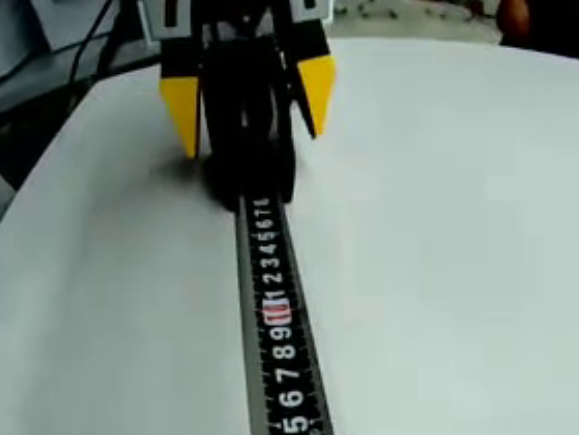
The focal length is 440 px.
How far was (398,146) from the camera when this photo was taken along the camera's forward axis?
0.268 m

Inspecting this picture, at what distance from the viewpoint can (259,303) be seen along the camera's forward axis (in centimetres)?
17.0

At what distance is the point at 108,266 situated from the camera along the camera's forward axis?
8.18 inches

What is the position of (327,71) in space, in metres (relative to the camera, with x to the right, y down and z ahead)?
(0.020, -0.084, 0.240)

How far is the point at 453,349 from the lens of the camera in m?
0.153

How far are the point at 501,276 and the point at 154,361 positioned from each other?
15.4 cm

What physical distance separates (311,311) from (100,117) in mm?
317

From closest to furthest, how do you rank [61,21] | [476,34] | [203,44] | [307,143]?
1. [203,44]
2. [307,143]
3. [61,21]
4. [476,34]

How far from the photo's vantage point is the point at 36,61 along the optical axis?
114.0 cm

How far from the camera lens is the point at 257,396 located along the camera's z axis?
0.139 metres

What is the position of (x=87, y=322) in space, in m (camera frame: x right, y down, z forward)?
(-0.093, 0.043, 0.181)

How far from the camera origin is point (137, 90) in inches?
17.20

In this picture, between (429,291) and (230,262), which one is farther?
(230,262)

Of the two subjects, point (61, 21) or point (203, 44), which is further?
point (61, 21)

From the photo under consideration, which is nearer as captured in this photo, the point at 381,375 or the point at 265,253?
the point at 381,375

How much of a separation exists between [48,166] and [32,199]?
0.151 feet

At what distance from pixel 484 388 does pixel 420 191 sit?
0.390ft

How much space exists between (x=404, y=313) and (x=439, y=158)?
12.4cm

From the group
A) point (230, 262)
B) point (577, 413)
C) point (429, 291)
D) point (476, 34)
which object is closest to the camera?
point (577, 413)

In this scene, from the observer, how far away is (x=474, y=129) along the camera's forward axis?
28.5 centimetres

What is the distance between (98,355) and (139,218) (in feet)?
0.292

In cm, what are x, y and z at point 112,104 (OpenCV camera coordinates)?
(-17.7, -12.2, 41.2)

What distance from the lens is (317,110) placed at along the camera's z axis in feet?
0.801
